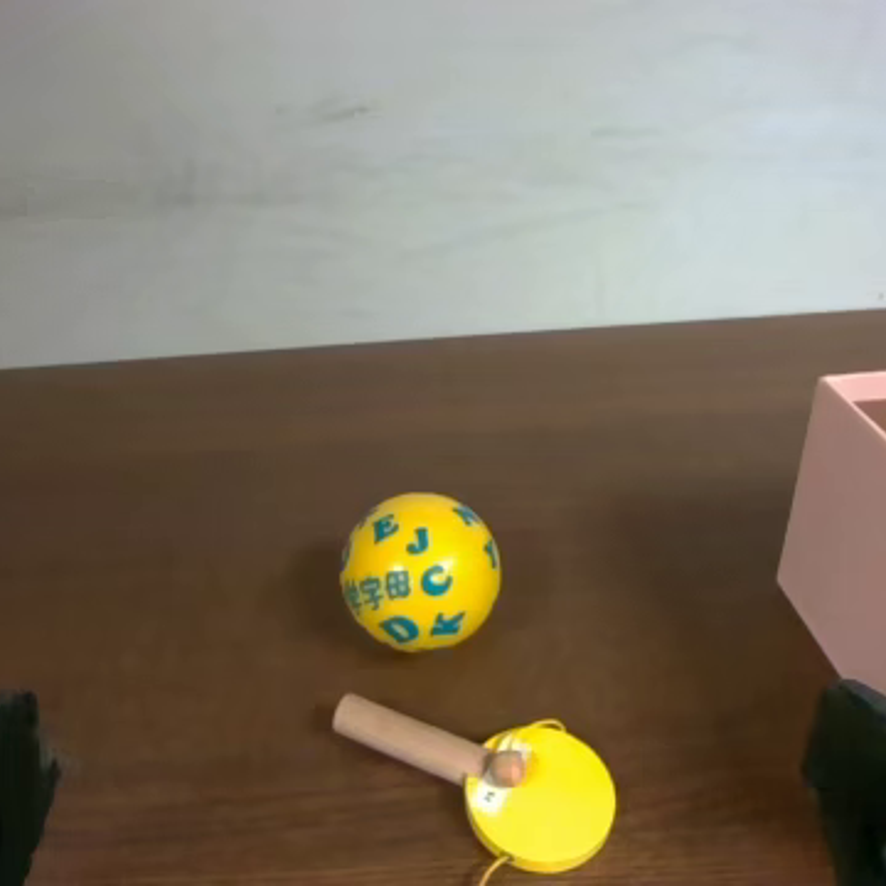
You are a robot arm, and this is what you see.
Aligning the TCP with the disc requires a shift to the right.
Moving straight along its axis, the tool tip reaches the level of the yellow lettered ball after 7.7 inches.
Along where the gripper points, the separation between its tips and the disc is 4.2 inches.
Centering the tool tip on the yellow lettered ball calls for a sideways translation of 0.3 inches left.
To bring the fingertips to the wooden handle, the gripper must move 0.2 inches right, 5.7 inches down and 5.1 inches forward.
